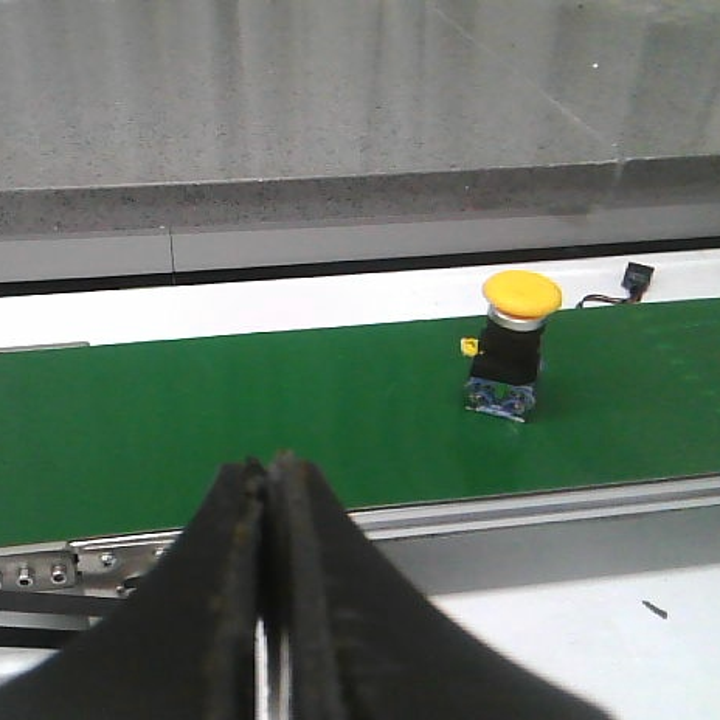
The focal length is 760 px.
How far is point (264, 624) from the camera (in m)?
0.110
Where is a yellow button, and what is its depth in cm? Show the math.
Pixel: (520, 294)
Edges: (484, 294), (560, 294)
Span in pixels = 560 - 484 = 76 px
Actual span ≈ 3.7 cm
Depth = focal length · actual span / span in pixels = 760 · 3.7 / 76 = 37.0 cm
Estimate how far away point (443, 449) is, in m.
0.393
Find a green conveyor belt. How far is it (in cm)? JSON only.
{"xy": [96, 441], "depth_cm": 40.0}
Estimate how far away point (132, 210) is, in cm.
60.5
